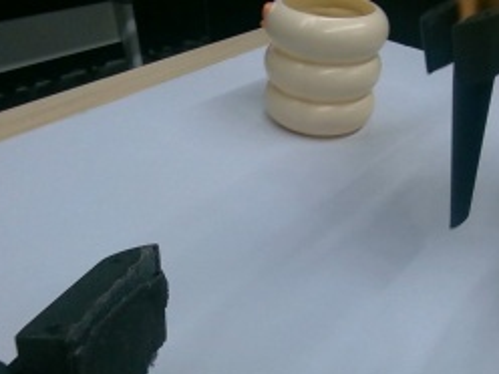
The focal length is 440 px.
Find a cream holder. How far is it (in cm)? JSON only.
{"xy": [328, 35], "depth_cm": 32.8}
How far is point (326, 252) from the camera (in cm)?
28.7
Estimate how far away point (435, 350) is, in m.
0.237
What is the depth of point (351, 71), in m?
0.351
